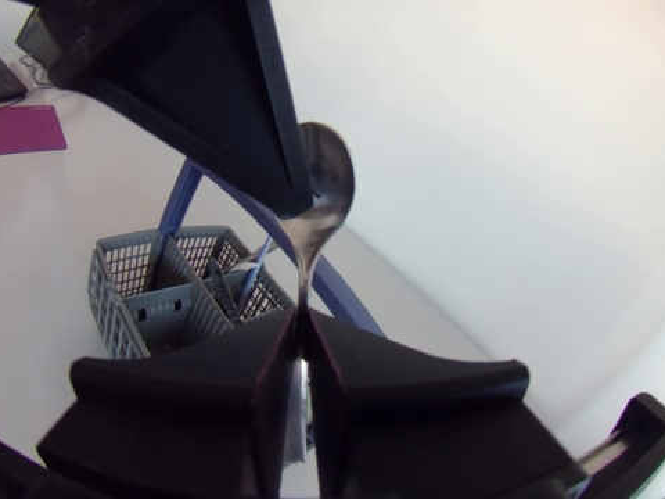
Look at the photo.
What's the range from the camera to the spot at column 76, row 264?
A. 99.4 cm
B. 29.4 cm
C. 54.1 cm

B.

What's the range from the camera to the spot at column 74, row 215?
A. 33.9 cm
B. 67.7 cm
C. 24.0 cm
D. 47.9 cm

A.

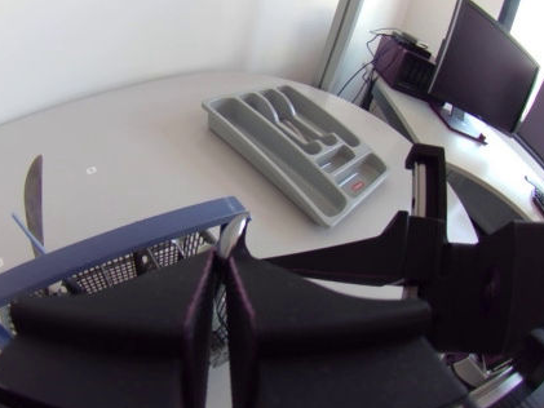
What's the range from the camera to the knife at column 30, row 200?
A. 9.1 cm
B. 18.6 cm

B.

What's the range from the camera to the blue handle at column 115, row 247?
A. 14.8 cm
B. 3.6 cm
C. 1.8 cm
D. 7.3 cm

A.

